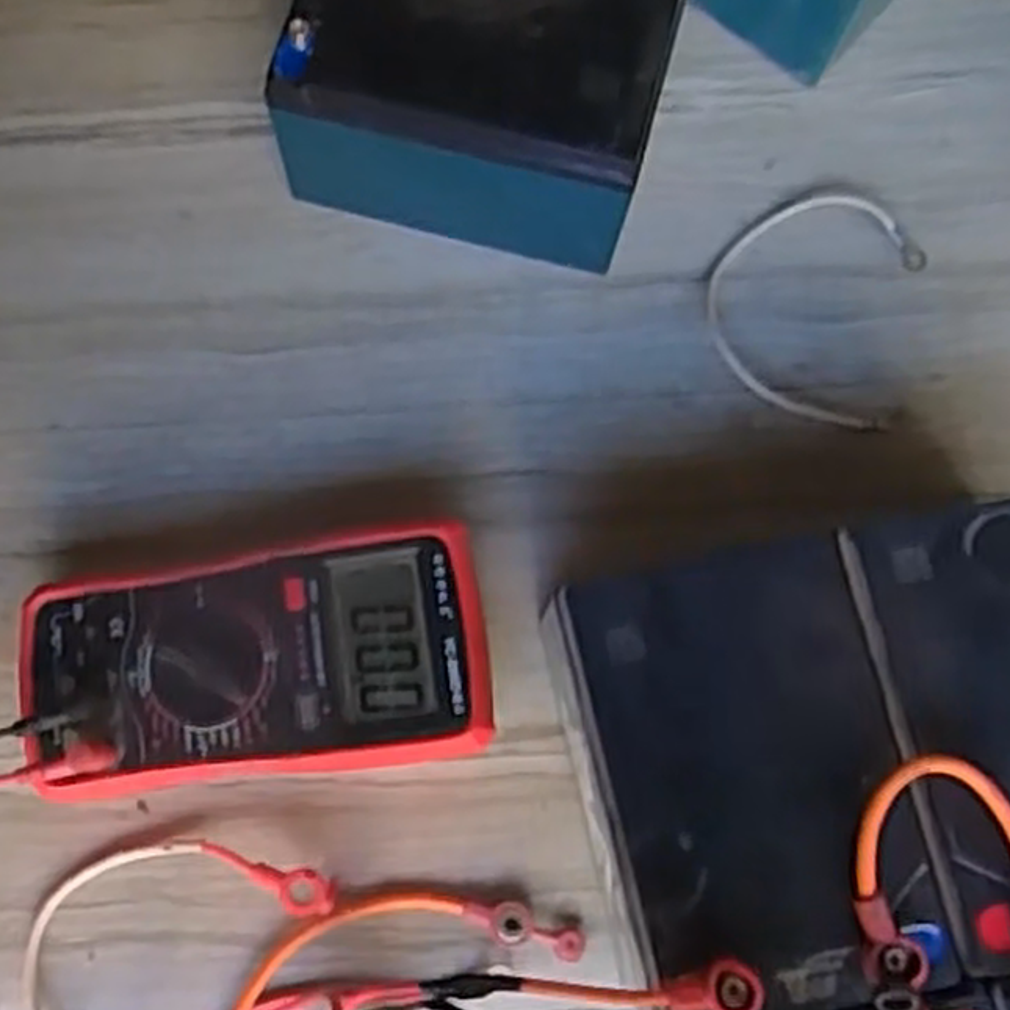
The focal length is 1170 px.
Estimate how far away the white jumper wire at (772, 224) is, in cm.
50.7
